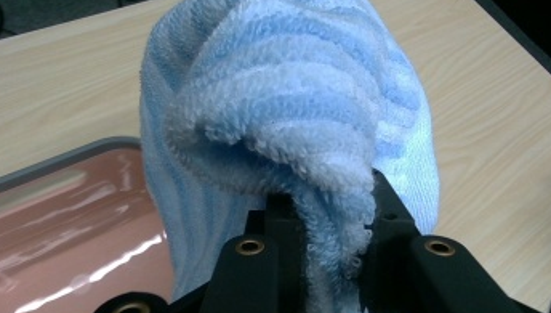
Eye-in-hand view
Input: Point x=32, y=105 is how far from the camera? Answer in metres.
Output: Roughly 0.357 m.
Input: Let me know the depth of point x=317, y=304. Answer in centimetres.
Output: That's 8.1 cm.
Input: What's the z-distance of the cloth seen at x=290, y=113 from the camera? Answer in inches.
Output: I'd estimate 3.1 in.
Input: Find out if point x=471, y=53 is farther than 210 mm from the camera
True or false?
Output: true
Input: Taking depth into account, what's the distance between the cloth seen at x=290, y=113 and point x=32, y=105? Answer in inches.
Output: Approximately 14.7 in.
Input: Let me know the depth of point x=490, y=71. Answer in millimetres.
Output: I'd say 468 mm.
